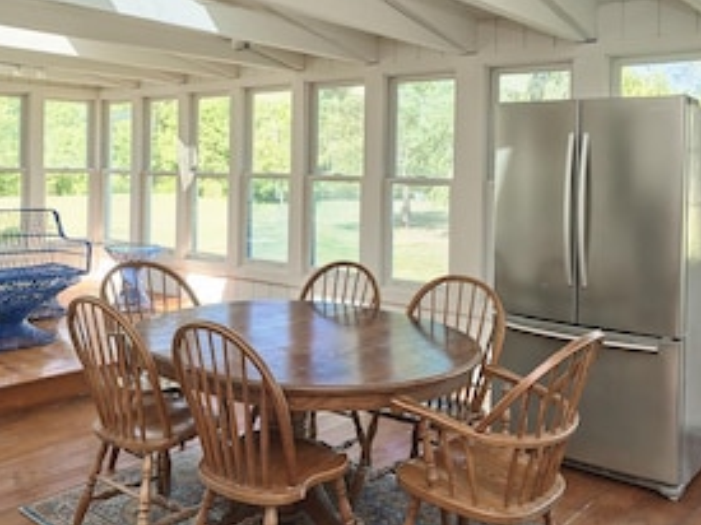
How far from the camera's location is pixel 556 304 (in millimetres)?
3487

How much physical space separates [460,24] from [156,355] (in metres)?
2.85

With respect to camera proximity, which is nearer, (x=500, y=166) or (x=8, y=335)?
(x=500, y=166)

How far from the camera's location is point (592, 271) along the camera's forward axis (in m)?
3.35

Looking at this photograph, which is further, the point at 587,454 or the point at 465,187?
the point at 465,187

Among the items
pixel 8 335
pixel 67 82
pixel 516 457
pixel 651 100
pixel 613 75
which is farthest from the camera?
pixel 67 82

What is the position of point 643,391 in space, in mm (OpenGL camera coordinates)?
(1295, -555, -3267)

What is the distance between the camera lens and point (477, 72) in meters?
4.51

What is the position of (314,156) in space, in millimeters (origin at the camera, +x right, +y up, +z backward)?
(-276, 831, -5511)

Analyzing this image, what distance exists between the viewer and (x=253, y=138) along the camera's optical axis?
235 inches

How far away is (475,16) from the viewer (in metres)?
4.42

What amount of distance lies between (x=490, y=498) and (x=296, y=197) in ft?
11.8

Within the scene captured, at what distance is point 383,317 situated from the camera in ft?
10.8

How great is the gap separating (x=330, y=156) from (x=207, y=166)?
1.48 m

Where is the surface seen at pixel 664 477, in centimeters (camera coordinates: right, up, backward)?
(137, -92, -325)

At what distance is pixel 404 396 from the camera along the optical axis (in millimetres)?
2328

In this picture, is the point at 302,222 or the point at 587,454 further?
the point at 302,222

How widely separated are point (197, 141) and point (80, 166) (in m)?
1.73

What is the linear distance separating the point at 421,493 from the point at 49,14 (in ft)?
10.4

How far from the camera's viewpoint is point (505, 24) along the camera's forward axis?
436 cm

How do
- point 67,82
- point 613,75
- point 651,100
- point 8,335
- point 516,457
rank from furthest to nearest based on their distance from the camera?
point 67,82, point 8,335, point 613,75, point 651,100, point 516,457

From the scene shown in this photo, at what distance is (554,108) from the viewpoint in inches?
135

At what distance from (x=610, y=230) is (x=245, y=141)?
3.49 m
